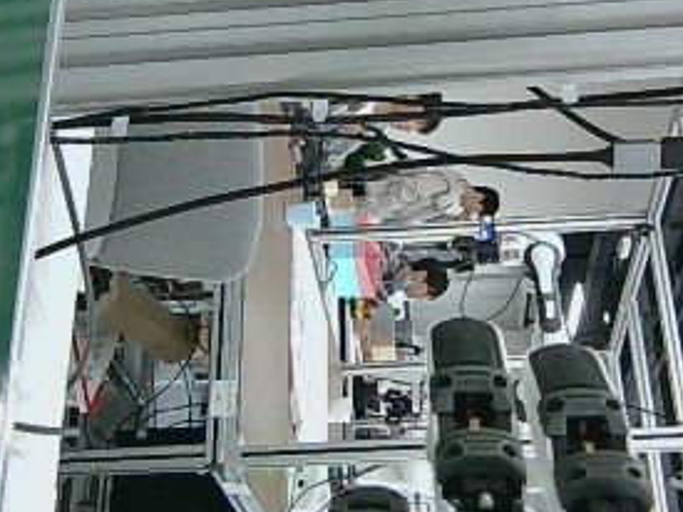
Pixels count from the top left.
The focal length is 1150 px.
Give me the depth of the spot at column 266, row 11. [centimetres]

It's roughly 58.8 centimetres from the lens.

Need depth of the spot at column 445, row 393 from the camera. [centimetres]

Maybe 31.5 centimetres.

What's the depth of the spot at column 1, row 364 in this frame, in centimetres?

I'd estimate 35.8 centimetres.

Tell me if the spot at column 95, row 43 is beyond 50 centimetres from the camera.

Yes.

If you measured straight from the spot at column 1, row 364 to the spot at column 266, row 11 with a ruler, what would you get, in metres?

roughly 0.287 metres

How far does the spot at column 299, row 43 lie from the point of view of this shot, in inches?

It's roughly 22.8 inches from the lens.

